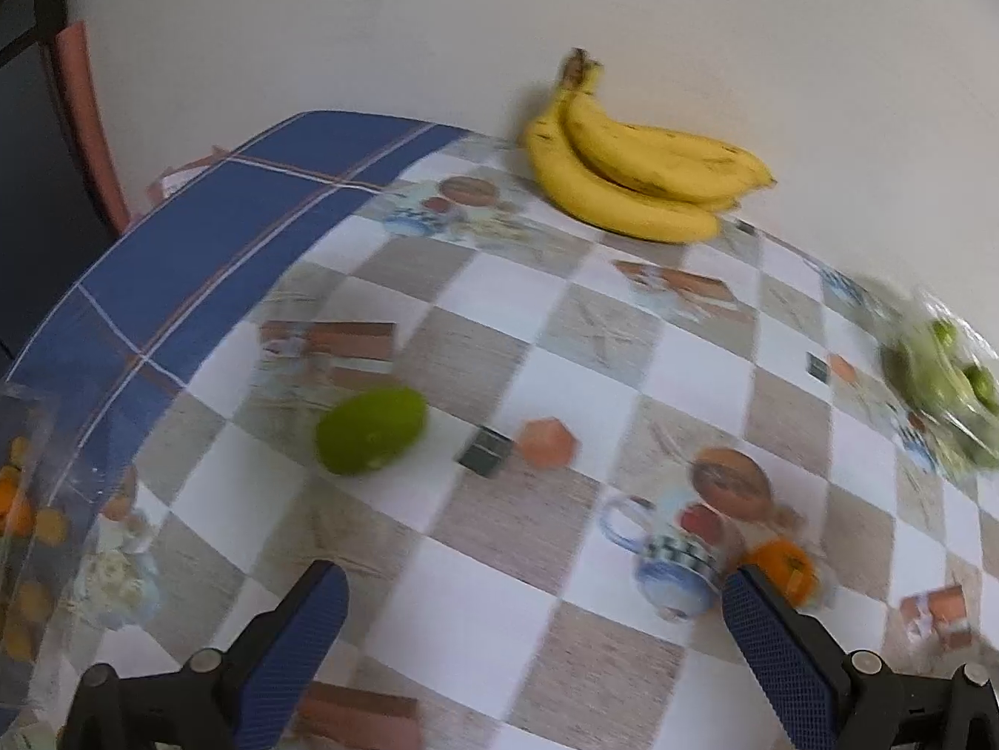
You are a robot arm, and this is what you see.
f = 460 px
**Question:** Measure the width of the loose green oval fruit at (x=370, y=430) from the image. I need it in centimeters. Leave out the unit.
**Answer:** 3.5

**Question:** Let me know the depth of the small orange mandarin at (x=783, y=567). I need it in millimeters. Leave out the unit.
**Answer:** 180

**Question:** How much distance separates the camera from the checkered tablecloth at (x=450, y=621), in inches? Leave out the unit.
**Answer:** 7.3

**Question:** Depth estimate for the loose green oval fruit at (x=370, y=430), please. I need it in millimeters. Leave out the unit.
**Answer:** 192

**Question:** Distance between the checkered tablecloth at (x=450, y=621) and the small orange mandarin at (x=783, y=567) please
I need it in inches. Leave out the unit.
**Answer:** 6.0

